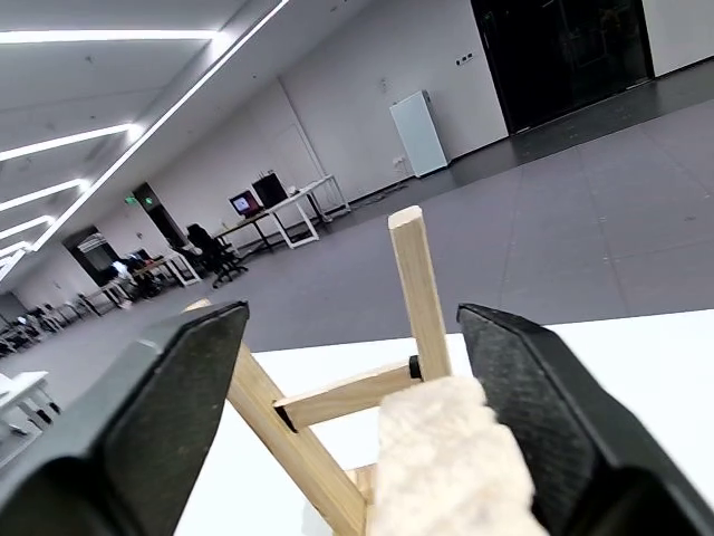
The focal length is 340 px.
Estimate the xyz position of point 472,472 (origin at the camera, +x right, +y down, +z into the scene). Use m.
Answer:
(0.021, 0.034, 0.062)

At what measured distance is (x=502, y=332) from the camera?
78 mm

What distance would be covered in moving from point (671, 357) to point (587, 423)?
1.130 feet

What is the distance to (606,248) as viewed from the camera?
160.3 centimetres

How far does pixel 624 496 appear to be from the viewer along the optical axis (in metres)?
0.049

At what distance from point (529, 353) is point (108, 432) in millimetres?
76

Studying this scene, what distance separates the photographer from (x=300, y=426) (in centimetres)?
21.7

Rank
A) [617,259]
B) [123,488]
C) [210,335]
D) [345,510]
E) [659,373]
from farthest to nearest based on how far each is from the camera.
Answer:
[617,259]
[659,373]
[345,510]
[210,335]
[123,488]

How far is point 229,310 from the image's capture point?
0.090 m

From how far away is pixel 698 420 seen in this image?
0.805 feet

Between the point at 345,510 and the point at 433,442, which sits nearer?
the point at 433,442

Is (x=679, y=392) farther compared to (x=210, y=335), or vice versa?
(x=679, y=392)

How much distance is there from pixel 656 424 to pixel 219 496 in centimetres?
43.8

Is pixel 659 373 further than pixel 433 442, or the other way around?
pixel 659 373

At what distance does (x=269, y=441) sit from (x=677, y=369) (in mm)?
338

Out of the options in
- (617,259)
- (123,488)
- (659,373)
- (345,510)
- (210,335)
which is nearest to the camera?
(123,488)

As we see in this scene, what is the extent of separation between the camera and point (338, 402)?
0.208m

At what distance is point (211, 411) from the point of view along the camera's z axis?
80mm

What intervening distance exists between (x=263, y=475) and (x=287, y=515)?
0.239 ft

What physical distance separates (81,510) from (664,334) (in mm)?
430

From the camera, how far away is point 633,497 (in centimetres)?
4.9

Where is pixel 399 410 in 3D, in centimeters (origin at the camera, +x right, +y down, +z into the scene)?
(1.0, 2.8, 7.8)

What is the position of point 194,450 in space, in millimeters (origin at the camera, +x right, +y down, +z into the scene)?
(-35, 35, 73)
